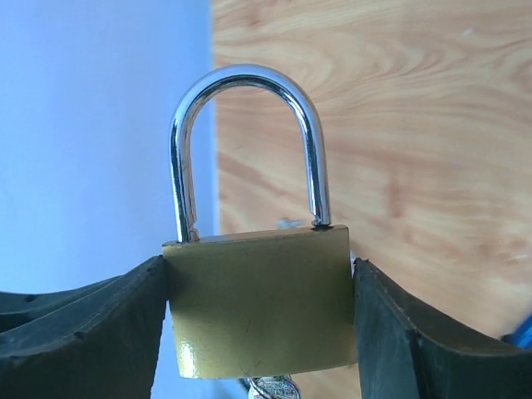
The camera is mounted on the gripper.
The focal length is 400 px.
estimated width of the padlock - 0.05 m
lens-to-silver shackle distance - 0.14 m
true length of the padlock - 0.11 m
